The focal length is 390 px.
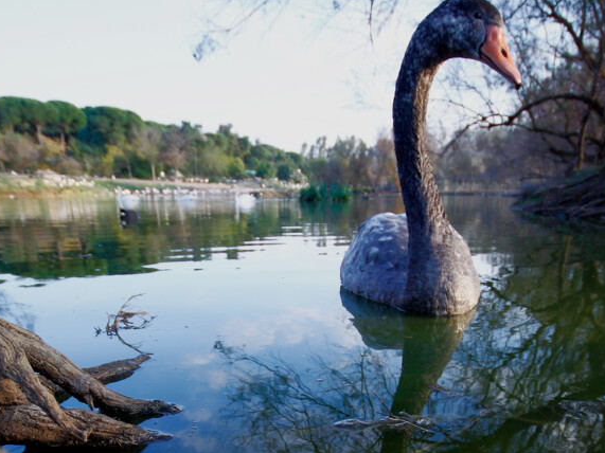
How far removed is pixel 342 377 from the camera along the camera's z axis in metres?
2.09

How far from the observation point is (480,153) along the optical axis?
49.3 meters

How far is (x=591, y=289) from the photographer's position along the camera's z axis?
148 inches

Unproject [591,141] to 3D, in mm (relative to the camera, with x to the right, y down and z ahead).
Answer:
(13999, -4119, 18157)

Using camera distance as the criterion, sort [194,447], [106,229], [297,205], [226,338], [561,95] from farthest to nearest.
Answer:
[297,205] → [561,95] → [106,229] → [226,338] → [194,447]

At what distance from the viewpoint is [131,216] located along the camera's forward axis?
37.7ft

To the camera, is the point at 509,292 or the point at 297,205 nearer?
the point at 509,292

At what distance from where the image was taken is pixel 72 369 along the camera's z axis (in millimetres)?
1651

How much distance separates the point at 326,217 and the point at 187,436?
12.6 metres

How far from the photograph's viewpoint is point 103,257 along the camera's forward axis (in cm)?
579

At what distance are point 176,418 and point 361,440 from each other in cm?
83

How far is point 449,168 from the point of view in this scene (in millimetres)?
53618

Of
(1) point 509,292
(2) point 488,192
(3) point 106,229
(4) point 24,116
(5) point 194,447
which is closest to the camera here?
(5) point 194,447

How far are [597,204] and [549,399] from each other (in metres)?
12.8

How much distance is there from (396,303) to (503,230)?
741cm

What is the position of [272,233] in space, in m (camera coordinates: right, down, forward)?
(-0.68, 0.17, 9.04)

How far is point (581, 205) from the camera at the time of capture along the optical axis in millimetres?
12399

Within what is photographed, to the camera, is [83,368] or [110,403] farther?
[83,368]

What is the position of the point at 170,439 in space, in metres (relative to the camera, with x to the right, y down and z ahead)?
(-0.54, 0.87, 1.58)

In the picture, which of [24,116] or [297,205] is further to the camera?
[24,116]

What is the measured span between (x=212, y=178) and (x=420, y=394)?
78996 millimetres

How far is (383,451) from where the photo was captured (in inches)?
57.6

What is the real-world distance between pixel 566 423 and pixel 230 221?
11.0 m
